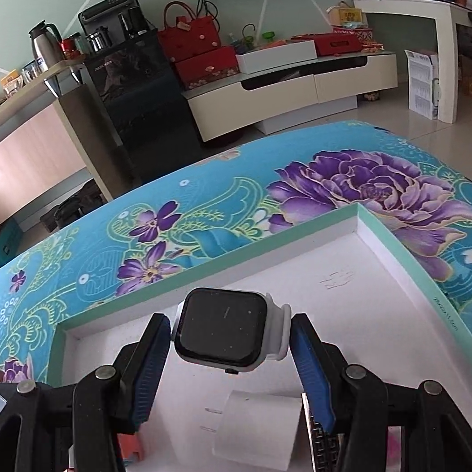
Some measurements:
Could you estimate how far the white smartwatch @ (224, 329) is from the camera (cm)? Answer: about 10.6 cm
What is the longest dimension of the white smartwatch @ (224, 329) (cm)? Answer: about 4.8 cm
